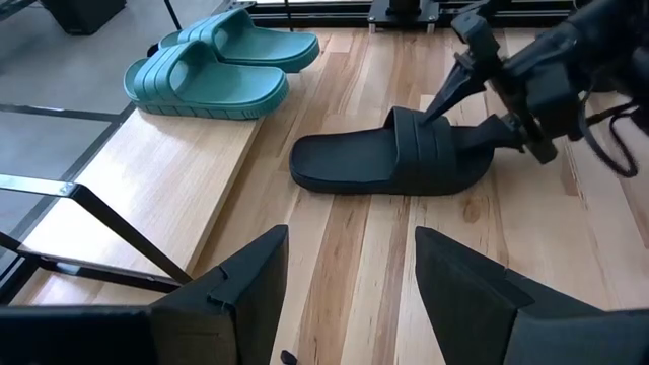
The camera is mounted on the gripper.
which one is more distant the point at 86,196 or the point at 413,232

the point at 413,232

distance camera the point at 490,321

approximately 6.4cm

distance from camera to the point at 189,18?

approximately 296.1cm

